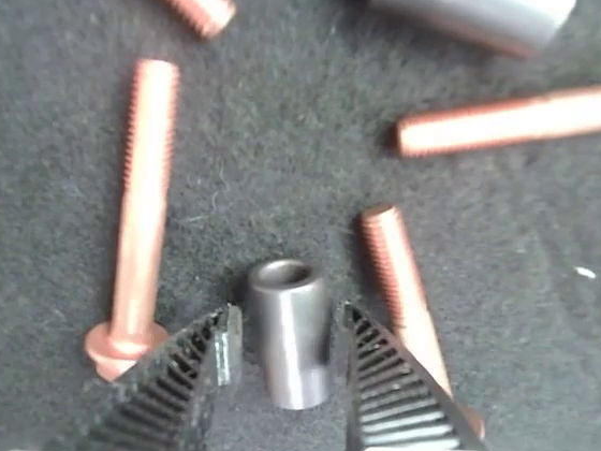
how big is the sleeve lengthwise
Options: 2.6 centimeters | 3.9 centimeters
3.9 centimeters
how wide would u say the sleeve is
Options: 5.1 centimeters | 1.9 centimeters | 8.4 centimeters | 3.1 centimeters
1.9 centimeters
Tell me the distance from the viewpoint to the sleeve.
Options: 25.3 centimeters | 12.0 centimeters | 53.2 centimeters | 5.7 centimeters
12.0 centimeters
